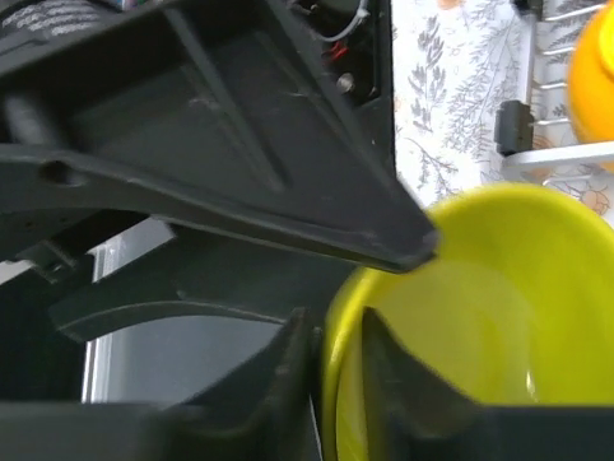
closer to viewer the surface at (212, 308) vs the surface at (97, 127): surface at (97, 127)
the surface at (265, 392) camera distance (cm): 8.2
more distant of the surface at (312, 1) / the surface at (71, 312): surface at (312, 1)
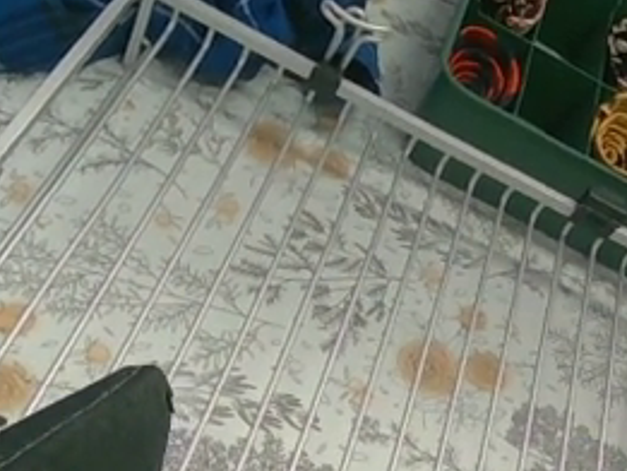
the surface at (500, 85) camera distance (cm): 67.2
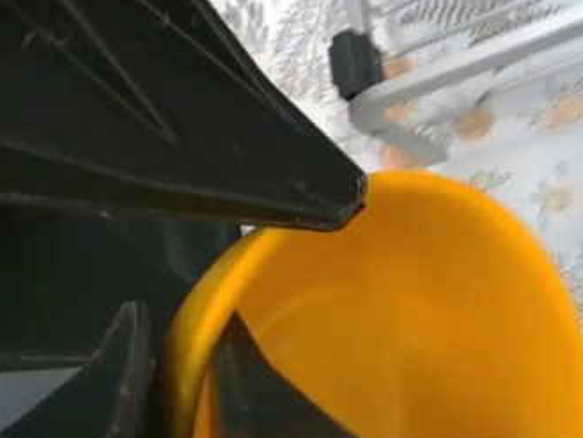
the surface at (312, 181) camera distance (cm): 12.7
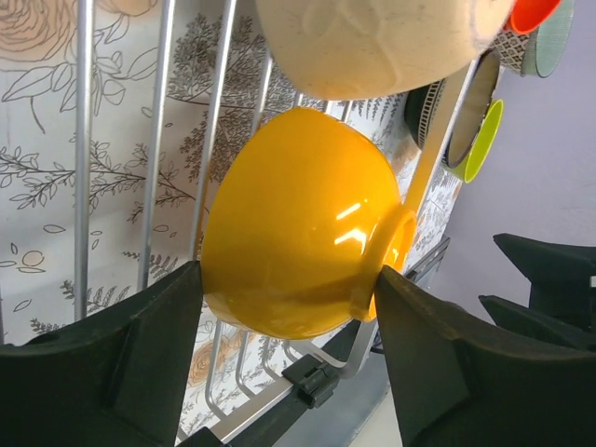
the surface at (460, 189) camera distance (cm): 77.7
